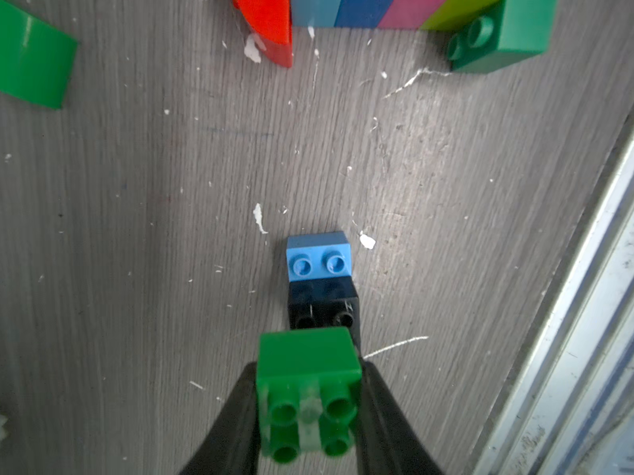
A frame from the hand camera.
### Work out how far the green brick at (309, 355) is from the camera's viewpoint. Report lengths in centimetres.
8.0

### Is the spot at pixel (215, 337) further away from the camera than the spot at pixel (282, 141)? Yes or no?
yes

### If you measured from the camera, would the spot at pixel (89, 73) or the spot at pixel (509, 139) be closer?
spot at pixel (89, 73)

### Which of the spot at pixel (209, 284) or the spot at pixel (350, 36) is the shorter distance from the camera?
spot at pixel (350, 36)

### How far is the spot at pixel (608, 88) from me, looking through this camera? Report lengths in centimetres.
13.7

